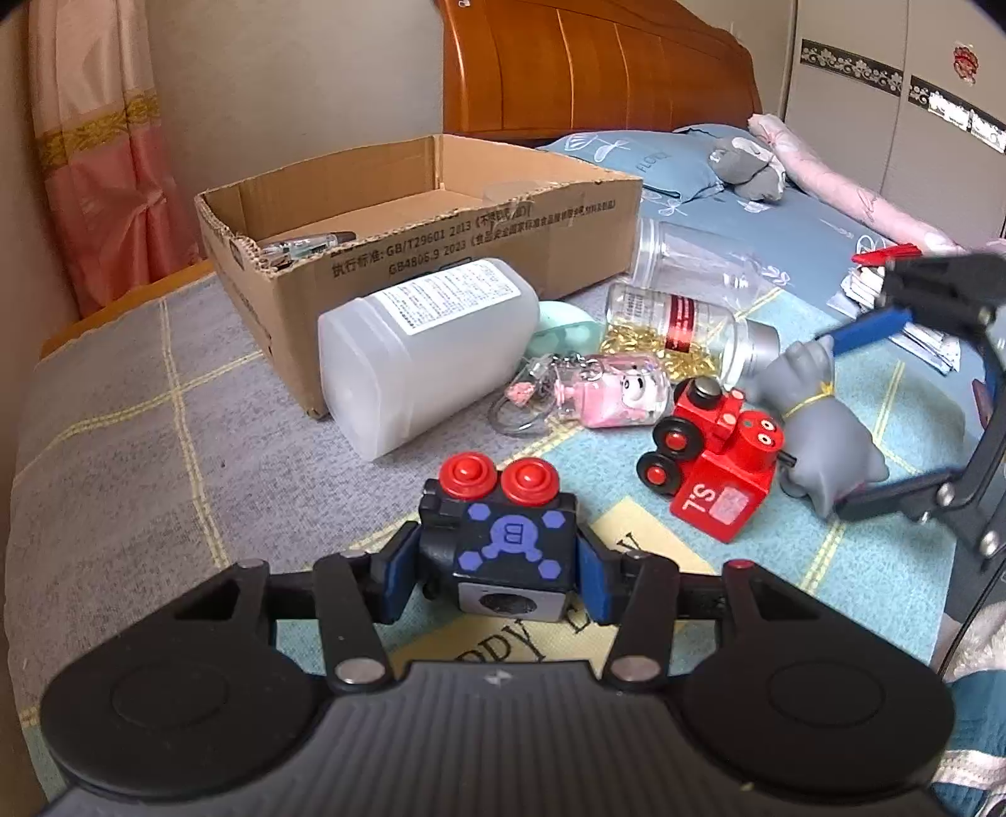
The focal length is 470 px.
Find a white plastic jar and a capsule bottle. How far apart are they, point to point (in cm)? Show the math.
White plastic jar: at (429, 352), depth ≈ 16.3 cm
Capsule bottle: at (678, 332), depth ≈ 20.9 cm
Gap across the image ≈ 11.2 cm
Depth gap = 20.9 - 16.3 = 4.6 cm
Straight-line distance = √(gap across the image² + depth gap²) = √(11.2² + 4.6²) = 12.1 cm
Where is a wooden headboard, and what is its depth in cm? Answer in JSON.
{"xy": [598, 70], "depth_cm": 107.0}
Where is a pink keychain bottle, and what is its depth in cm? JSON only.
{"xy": [604, 389], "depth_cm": 19.4}
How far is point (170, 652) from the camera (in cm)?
5.2
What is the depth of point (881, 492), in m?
0.132
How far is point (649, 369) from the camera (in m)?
0.204
